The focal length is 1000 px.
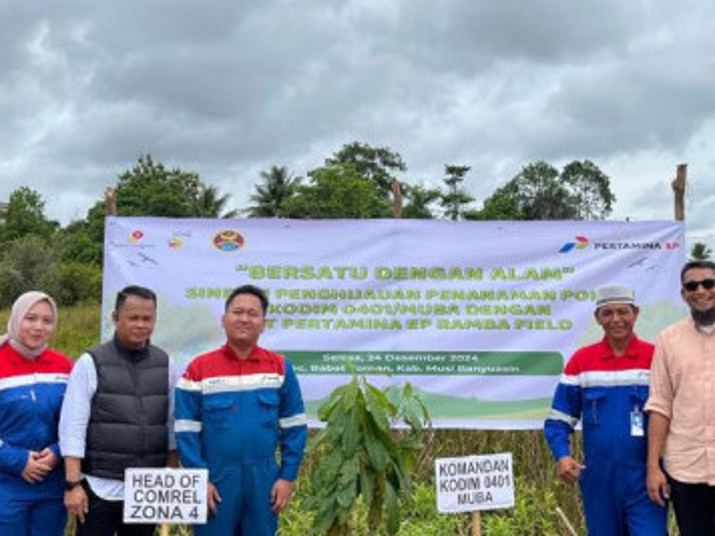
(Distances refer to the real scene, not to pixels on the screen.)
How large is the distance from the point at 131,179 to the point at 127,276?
37.4m

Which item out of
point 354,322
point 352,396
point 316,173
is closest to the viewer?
point 352,396

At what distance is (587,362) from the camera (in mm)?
4671

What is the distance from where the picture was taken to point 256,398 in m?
4.54

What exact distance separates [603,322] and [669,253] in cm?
184

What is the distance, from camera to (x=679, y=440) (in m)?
4.37

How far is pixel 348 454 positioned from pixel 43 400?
1.36 m

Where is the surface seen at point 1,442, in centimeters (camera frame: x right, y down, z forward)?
(-149, 73, 434)

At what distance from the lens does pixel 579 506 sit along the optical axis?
7.21 metres

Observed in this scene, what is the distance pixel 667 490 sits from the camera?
175 inches

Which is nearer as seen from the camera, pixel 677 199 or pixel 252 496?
pixel 252 496

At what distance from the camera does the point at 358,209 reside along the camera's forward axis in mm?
35983

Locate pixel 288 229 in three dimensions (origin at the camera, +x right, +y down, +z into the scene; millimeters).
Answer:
(-425, -238, 6255)

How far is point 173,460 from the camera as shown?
4660mm

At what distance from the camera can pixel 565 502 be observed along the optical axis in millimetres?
7299

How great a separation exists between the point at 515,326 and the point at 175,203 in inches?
1337

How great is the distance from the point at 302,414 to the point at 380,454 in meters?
0.67

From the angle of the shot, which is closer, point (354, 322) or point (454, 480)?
point (454, 480)

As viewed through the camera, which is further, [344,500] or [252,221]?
[252,221]

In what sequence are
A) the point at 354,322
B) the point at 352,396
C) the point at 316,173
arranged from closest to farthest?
the point at 352,396, the point at 354,322, the point at 316,173

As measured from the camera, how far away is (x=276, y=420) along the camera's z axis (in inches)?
182

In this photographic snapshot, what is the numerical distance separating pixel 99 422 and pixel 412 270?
2.40m

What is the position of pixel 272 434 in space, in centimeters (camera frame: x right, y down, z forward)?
(-38, 75, 460)
